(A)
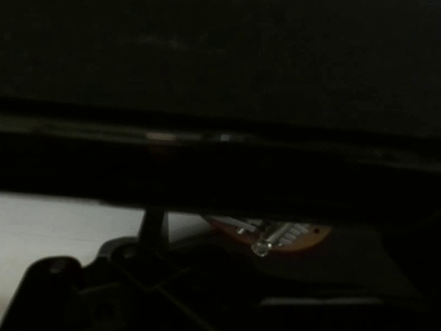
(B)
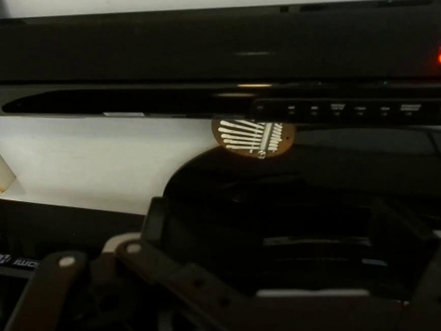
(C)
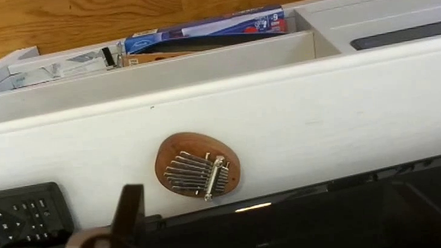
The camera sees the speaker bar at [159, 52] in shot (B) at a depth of 24.1 cm.
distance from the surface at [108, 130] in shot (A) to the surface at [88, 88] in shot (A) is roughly 1.5 cm
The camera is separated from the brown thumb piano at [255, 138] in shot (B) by 31.4 cm.
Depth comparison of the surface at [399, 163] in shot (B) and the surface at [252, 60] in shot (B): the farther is the surface at [399, 163] in shot (B).
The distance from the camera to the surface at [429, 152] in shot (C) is 36.3 cm.
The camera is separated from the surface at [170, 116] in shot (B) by 25.5 cm.
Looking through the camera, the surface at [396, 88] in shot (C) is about 34.3 cm away.
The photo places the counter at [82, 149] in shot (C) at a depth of 36.4 cm.
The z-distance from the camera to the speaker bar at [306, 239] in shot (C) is 32.1 cm.
